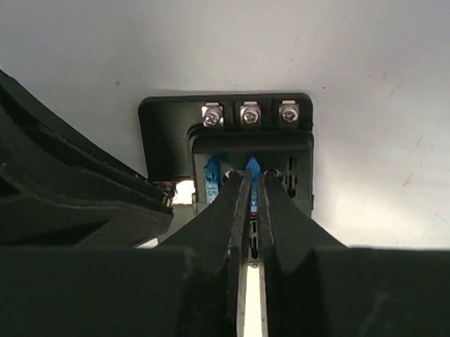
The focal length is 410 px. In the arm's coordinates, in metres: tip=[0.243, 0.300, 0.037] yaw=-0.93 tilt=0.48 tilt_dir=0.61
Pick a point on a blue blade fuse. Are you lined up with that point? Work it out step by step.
Blue blade fuse: at (252, 161)
Where the gripper would land: (246, 164)
Gap right in the image: about 0.003 m
Gap up in the image: about 0.002 m
Image right, in the arm's axes = (cos(yaw), sin(yaw)) = (cos(-0.93), sin(-0.93)) = (0.598, -0.802)
Image up, in the arm's axes = (-sin(yaw), cos(yaw)) = (0.802, 0.598)
Move = gap right * image right + gap up * image up = 0.003 * (0.598, -0.802) + 0.002 * (0.802, 0.598) = (0.003, -0.001) m
Target = tip + move = (0.243, 0.300) + (0.003, -0.001) = (0.246, 0.299) m
Length of the move = sqrt(0.003^2 + (-0.001)^2) = 0.003 m
Lined up (within 0.02 m)? 0.003 < 0.02, so yes
